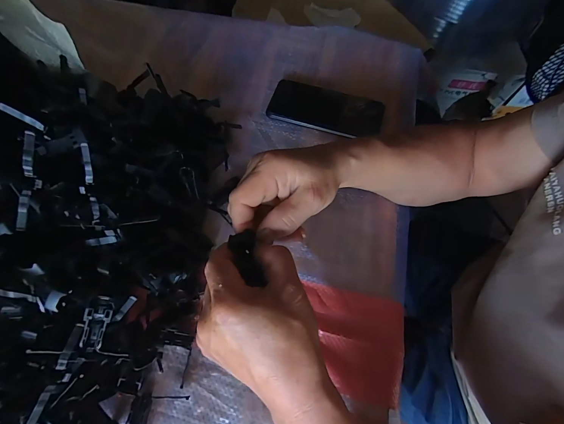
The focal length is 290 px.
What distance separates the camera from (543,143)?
26.4 cm

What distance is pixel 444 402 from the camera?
370mm

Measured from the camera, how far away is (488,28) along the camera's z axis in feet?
2.657

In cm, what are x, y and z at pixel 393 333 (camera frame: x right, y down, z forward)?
(11.8, 12.8, 30.8)

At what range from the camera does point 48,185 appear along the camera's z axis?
0.919ft

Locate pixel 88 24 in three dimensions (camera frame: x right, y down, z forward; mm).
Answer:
(-321, -310, 485)

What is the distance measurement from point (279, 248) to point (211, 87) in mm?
324

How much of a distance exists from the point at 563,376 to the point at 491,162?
0.198 meters

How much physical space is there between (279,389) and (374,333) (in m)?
0.156

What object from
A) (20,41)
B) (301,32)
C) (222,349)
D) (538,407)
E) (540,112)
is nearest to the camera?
(222,349)

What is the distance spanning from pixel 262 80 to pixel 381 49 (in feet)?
0.677

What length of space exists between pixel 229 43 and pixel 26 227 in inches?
15.39

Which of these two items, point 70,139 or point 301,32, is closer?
point 70,139

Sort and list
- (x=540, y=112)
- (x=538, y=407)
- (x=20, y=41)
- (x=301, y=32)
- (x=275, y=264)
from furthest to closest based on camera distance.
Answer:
(x=301, y=32), (x=20, y=41), (x=540, y=112), (x=538, y=407), (x=275, y=264)

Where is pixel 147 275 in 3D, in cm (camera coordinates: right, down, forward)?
(-13.0, 6.2, 28.2)

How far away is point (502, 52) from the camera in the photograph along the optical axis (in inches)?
32.37

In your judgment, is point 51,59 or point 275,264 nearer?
point 275,264

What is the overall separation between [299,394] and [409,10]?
971mm

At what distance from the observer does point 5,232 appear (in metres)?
0.249

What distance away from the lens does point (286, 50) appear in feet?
1.587

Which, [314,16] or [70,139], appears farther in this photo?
[314,16]

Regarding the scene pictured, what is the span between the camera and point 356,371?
291mm

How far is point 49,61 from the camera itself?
1.301 ft
